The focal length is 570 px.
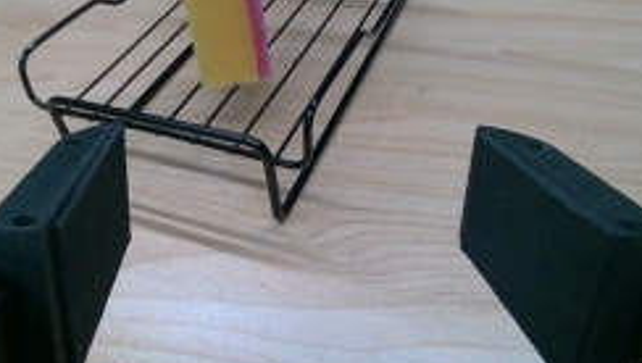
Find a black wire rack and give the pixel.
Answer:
(219, 111)

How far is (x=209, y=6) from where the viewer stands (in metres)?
0.219

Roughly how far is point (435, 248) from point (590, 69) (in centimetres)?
13.7

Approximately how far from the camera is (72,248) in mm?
70

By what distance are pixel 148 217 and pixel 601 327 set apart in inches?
7.86

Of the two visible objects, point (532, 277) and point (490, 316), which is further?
point (490, 316)

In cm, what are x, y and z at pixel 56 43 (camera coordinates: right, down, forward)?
(-17.6, -9.2, 35.8)

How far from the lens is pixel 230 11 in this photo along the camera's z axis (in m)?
0.221

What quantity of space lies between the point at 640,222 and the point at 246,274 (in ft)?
0.535

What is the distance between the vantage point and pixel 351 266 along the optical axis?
0.220 metres

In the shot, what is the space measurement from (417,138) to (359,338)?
10.3 centimetres

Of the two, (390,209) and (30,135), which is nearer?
(390,209)

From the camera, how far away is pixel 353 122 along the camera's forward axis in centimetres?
27.7

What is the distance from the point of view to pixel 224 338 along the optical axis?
0.665 ft

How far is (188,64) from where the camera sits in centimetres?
32.6

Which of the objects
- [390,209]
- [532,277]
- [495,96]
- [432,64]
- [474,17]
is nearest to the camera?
[532,277]

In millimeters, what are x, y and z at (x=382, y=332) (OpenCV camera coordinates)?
(20, 51, 201)

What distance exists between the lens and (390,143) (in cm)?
26.5
